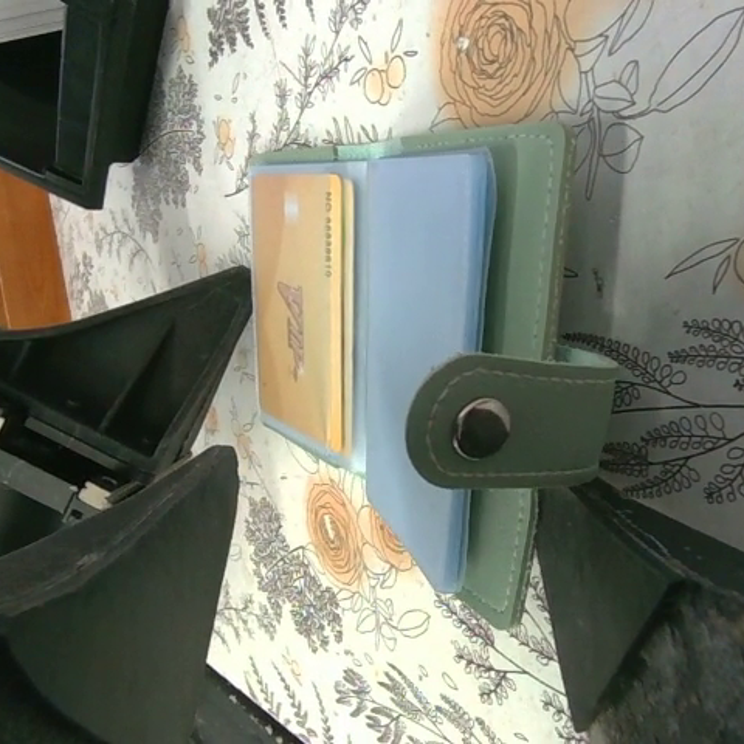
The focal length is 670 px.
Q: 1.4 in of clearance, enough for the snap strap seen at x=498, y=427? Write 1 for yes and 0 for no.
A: 1
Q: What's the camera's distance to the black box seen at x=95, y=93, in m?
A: 0.292 m
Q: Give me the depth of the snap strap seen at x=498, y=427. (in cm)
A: 9.8 cm
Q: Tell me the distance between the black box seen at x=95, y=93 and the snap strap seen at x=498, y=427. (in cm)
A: 27.5 cm
